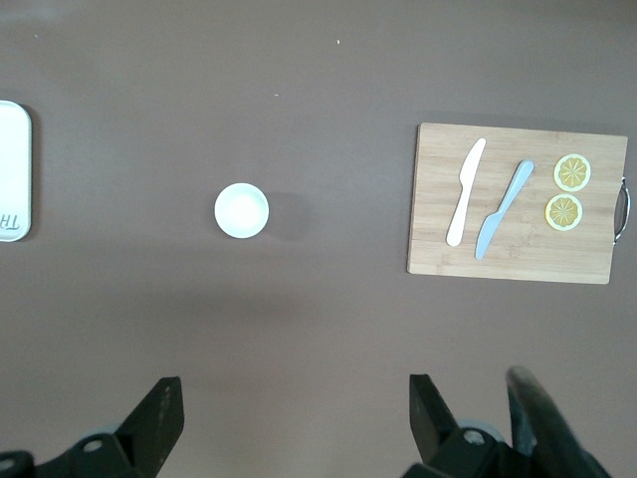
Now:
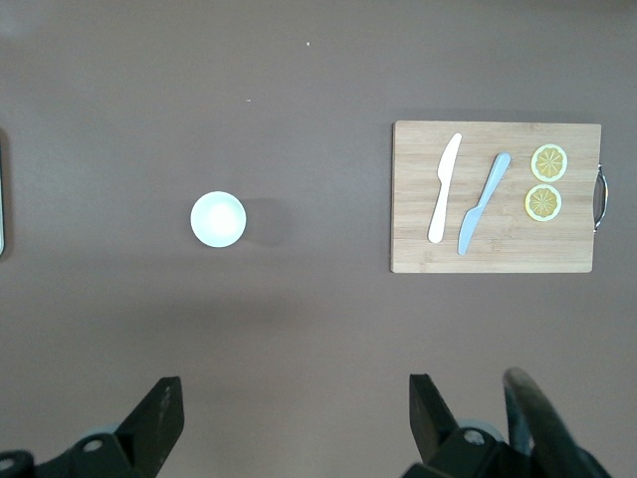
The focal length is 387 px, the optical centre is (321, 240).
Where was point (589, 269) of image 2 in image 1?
[606, 281]
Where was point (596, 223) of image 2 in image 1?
[616, 236]
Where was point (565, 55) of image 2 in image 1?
[596, 65]
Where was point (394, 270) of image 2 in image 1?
[410, 271]
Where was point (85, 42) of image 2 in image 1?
[119, 29]
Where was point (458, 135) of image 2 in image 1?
[482, 141]
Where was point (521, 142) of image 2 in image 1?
[545, 151]
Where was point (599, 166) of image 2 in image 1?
[623, 179]
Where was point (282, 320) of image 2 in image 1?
[296, 313]
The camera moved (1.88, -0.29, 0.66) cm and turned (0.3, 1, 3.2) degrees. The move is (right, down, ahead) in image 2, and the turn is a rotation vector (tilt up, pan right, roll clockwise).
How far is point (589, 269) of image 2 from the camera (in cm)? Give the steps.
In image 1: (606, 281)
Lens distortion: small
Corrected for the turn = (606, 281) rotated by (-0.3, -1, -3.2) degrees = (598, 267)
Disparity in x = 598 - 589 = 9 px, too small to triangulate
Depth by eye: about 62.9 cm
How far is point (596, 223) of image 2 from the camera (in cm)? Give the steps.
In image 1: (616, 236)
Lens distortion: small
Corrected for the turn = (616, 236) rotated by (-0.3, -1, -3.2) degrees = (605, 222)
Disparity in x = 605 - 596 = 9 px, too small to triangulate
Depth by eye: about 62.7 cm
